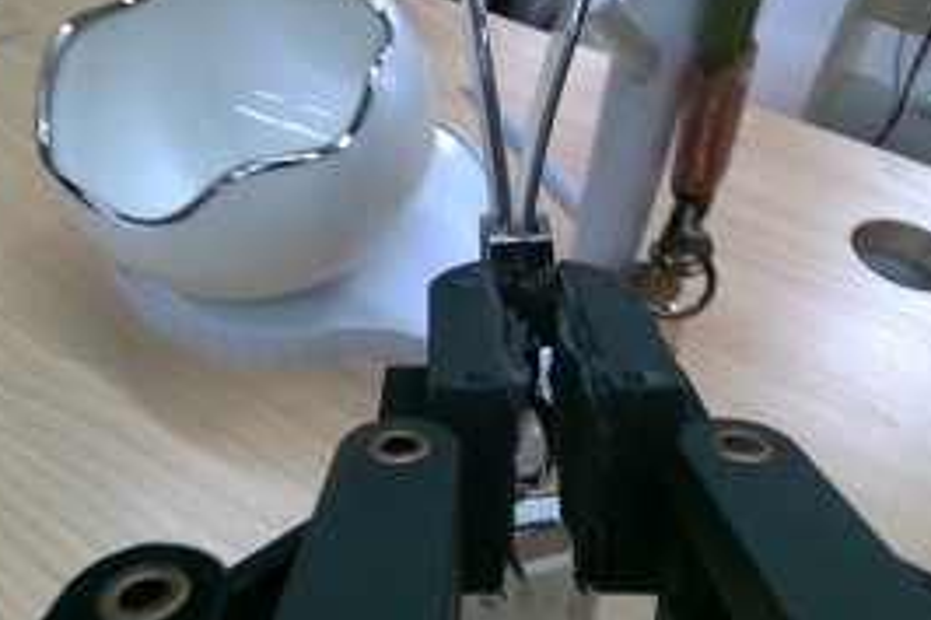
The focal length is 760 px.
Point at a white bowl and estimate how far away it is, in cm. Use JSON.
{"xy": [236, 92], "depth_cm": 31.0}
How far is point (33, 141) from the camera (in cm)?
36.6
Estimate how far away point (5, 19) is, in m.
0.45
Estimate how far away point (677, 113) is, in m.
0.18
